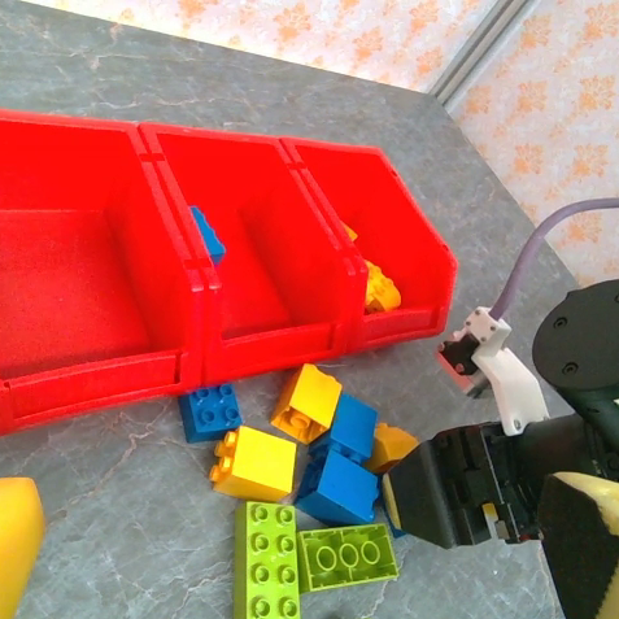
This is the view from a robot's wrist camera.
**Looking at a transparency of this image from its reverse side, is the blue brick at 210,412 to the left or right?**
right

**If this photo were turned upside down, which would then appear higher in it: the studs-up green brick at 265,526 or the blue brick at 210,412?**
the studs-up green brick

